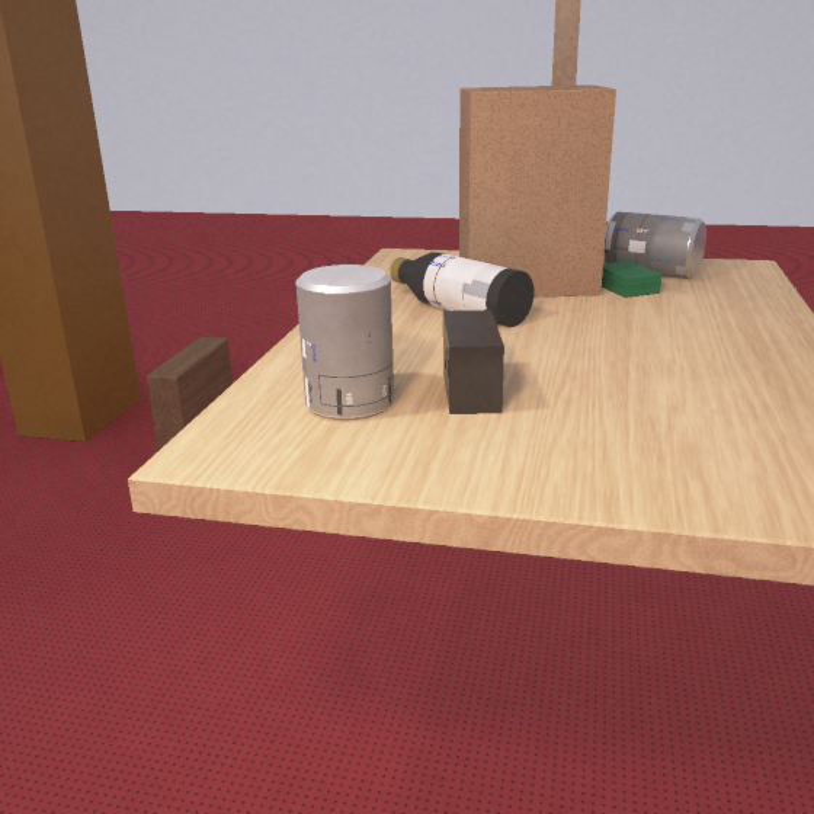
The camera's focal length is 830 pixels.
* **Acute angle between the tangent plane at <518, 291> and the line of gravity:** 0 degrees
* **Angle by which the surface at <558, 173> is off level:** 90 degrees
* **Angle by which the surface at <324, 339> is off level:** 90 degrees
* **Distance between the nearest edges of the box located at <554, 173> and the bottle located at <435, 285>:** 8mm
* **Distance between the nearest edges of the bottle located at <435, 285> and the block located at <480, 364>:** 106mm
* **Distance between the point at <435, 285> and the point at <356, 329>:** 288mm
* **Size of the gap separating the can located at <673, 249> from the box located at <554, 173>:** 25mm
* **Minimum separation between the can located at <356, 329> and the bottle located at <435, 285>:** 187mm
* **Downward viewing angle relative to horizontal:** 24 degrees
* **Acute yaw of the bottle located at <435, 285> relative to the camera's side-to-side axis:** 47 degrees
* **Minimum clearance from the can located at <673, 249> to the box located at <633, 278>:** 6mm
